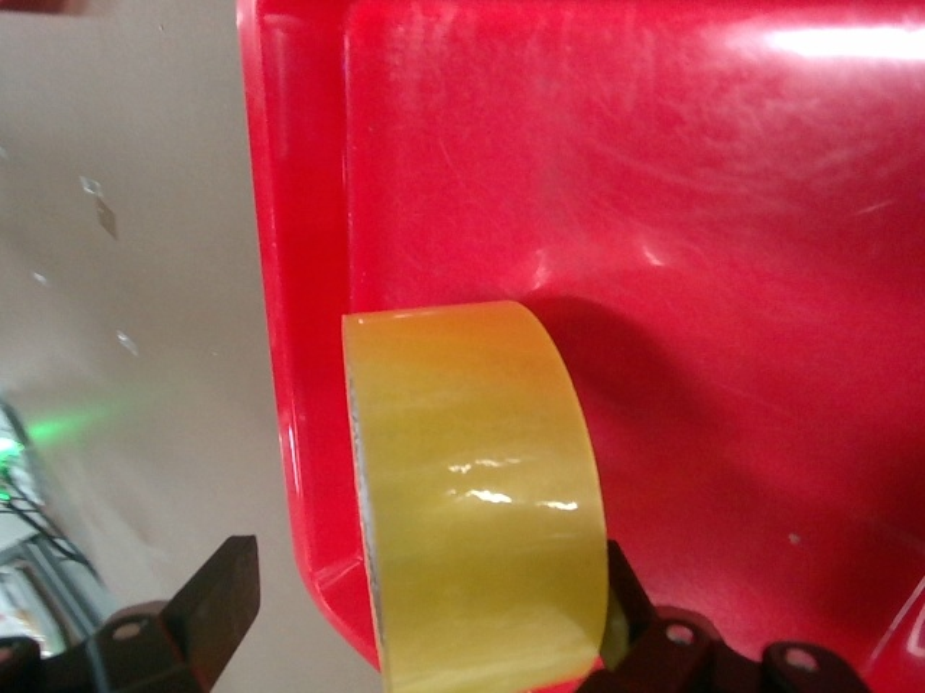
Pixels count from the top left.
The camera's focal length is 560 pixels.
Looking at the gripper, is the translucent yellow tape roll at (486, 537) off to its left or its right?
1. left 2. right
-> 2. right
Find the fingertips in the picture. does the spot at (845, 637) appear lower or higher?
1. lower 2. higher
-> 1. lower
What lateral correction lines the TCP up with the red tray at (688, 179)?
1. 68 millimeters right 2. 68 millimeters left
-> 1. 68 millimeters right
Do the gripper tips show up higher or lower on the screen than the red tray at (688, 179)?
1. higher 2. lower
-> 2. lower
